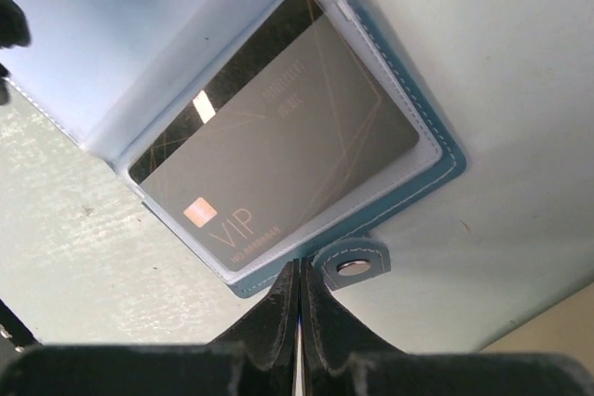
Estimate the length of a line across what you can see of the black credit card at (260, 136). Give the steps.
Real span: about 5.3 cm
Opposite edges: (214, 78), (320, 212)
Apparent span = sqrt((320 - 214)^2 + (212 - 78)^2) = 171 px
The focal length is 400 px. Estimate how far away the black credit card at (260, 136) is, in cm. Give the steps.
Depth = focal length * real span / apparent span = 400 * 5.3 / 171 = 12.4 cm
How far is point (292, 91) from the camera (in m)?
0.116
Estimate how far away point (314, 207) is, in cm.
13.5
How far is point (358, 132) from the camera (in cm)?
11.9
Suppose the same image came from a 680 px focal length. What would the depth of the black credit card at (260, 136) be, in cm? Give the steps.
Depth = focal length * real span / apparent span = 680 * 5.3 / 171 = 21.1 cm
